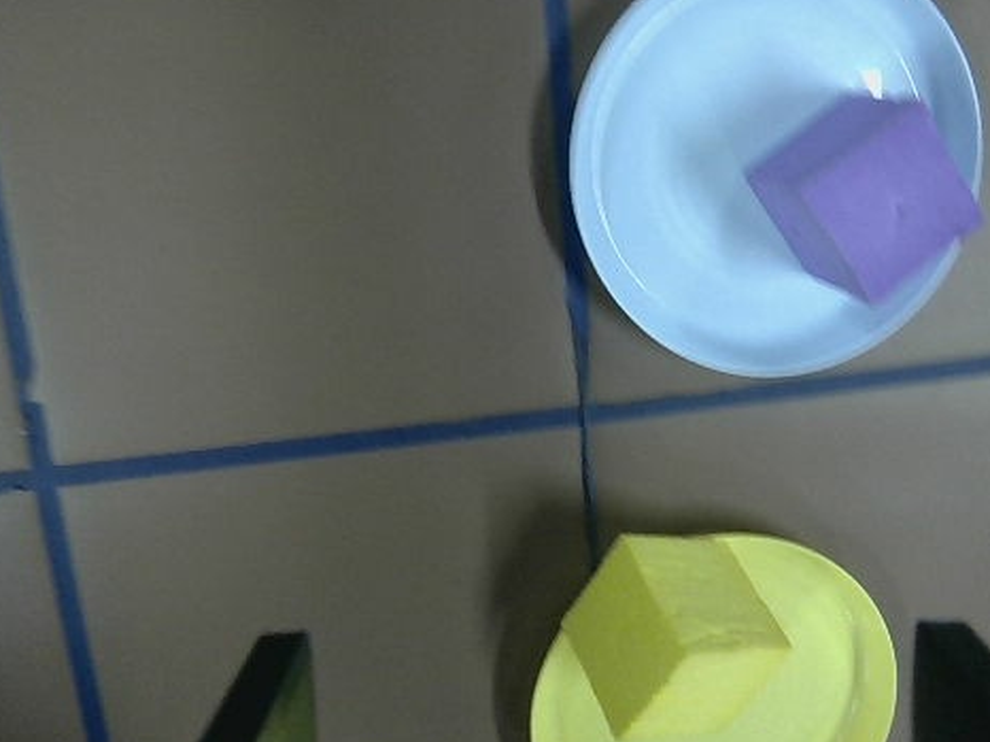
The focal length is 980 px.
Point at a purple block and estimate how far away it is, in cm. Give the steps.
Location: (865, 198)
Endpoints: (794, 253), (940, 137)
Apparent size = sqrt((940 - 794)^2 + (253 - 137)^2) = 186 px
Physical size ≈ 7.9 cm
Distance from the camera = focal length * physical size / apparent size = 980 * 7.9 / 186 = 41.6 cm
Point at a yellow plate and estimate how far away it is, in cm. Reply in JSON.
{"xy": [831, 713], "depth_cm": 50.7}
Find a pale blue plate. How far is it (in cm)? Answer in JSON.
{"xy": [668, 186], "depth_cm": 43.6}
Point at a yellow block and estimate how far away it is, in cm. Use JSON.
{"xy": [676, 634], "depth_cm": 40.0}
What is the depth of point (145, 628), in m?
0.453
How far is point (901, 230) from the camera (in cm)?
39.9
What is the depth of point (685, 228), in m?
0.441
